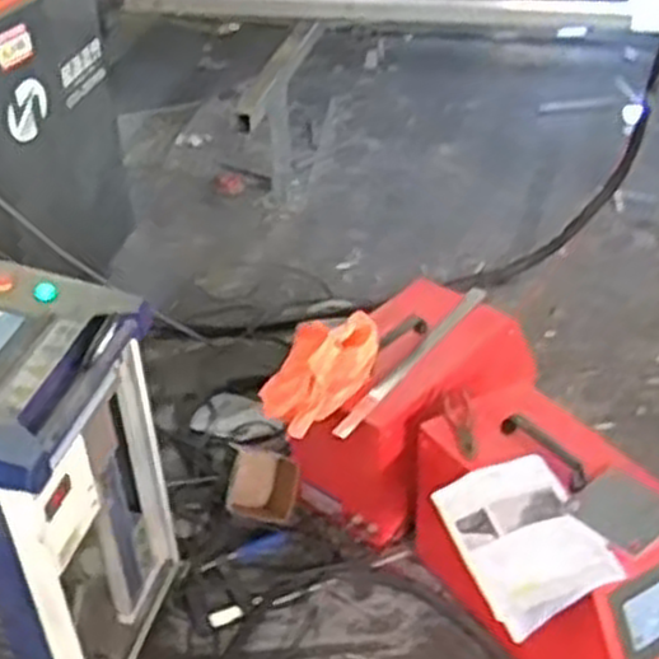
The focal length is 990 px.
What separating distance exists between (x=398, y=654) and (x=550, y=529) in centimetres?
39.8

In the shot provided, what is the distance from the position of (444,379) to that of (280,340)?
77.4cm

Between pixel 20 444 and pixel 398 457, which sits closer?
pixel 20 444

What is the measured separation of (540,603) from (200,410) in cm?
102.3

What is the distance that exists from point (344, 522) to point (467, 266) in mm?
1044

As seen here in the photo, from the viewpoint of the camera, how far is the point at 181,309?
2.576 metres

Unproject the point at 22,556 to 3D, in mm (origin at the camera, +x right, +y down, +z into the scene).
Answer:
(-426, 315, 1356)

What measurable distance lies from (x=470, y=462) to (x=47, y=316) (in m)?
0.748

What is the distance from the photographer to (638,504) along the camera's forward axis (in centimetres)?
157.3

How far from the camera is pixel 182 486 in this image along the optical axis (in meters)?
2.088

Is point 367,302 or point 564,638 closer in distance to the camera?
point 564,638

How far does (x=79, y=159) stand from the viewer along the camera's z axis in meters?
2.363

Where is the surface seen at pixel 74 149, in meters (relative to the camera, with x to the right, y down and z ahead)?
(-0.603, -0.423, 2.351)

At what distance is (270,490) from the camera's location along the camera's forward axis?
2061 millimetres

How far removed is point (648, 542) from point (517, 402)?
0.321m

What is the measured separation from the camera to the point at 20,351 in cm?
136.5

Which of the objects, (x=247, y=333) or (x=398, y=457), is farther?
(x=247, y=333)

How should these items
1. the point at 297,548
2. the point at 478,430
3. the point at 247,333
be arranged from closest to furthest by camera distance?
the point at 478,430, the point at 297,548, the point at 247,333

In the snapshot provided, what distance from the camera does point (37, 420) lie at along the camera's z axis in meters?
1.314

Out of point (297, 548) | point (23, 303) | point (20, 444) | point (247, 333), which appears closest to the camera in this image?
point (20, 444)

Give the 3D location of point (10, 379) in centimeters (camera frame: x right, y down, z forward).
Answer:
(-43.2, 6.9, 133.5)

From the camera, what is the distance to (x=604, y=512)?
5.114ft

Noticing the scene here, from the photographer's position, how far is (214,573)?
1.900 m
